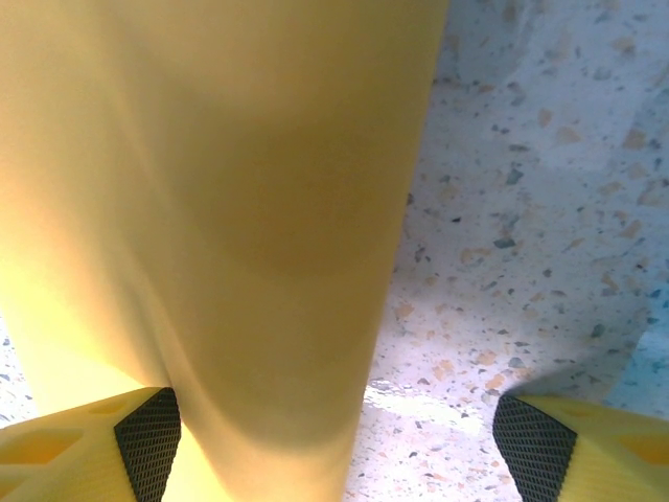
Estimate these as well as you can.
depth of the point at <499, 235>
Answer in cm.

6.9 centimeters.

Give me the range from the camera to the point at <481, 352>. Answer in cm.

8.2 centimeters.

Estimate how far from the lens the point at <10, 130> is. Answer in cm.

7.0 centimeters.

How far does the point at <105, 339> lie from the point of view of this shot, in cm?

9.4 centimeters.

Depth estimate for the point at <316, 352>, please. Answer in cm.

8.3 centimeters.

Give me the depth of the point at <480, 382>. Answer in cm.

8.6 centimeters.

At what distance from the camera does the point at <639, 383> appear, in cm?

8.0 centimeters.

